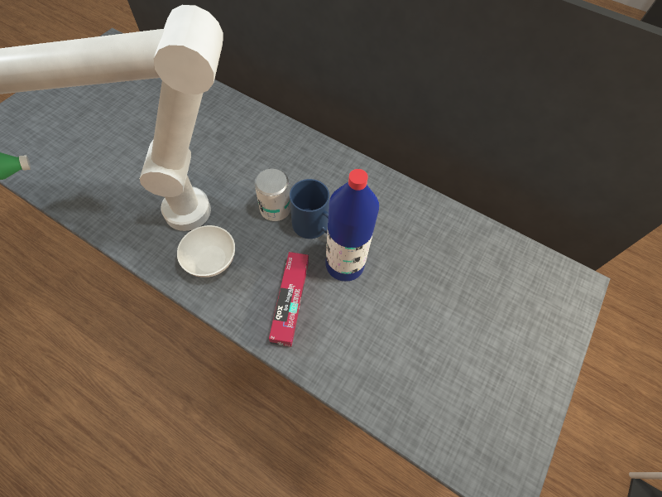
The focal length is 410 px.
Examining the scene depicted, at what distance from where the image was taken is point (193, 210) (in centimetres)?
92.9

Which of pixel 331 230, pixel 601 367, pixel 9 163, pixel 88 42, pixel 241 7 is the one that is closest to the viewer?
pixel 88 42

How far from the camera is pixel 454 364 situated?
0.82 metres

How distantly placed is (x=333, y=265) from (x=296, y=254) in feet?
0.30

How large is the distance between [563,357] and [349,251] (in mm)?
495

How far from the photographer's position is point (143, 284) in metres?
1.71

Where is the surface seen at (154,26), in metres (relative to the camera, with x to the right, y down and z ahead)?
(-0.567, -0.713, 1.315)

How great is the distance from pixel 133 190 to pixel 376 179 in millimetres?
597

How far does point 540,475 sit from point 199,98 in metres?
0.88

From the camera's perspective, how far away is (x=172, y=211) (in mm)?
928

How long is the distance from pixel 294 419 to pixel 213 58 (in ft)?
4.17

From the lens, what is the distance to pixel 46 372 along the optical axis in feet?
5.02

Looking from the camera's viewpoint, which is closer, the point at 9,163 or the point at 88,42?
the point at 88,42

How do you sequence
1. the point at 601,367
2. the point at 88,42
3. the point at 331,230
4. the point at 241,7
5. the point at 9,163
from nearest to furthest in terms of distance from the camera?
the point at 88,42, the point at 331,230, the point at 9,163, the point at 241,7, the point at 601,367

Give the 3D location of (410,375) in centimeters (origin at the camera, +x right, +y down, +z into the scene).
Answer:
(15.6, 25.1, 80.9)

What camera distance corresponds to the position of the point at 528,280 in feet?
3.01

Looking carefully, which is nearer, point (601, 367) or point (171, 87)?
point (171, 87)

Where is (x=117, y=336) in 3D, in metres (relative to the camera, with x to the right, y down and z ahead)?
(-0.836, 0.345, 1.603)

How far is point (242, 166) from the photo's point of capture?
3.415 ft

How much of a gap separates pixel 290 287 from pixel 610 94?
69.0cm

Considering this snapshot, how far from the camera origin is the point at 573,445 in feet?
4.85

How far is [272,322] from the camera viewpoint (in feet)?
2.67
